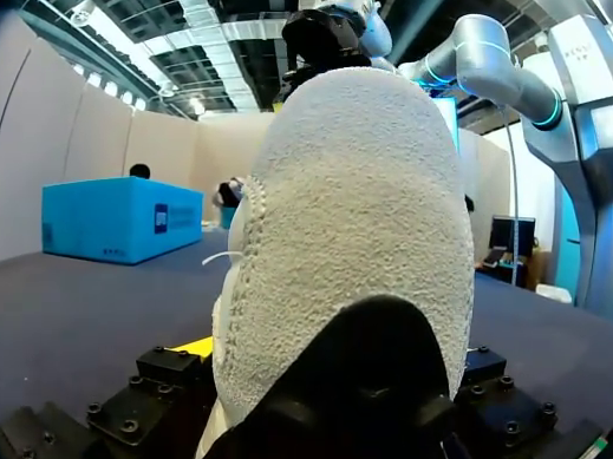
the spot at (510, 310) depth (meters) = 0.210
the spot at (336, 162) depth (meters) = 0.053
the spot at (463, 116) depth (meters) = 3.959
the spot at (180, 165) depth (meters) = 2.372
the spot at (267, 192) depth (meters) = 0.056
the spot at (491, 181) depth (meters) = 2.166
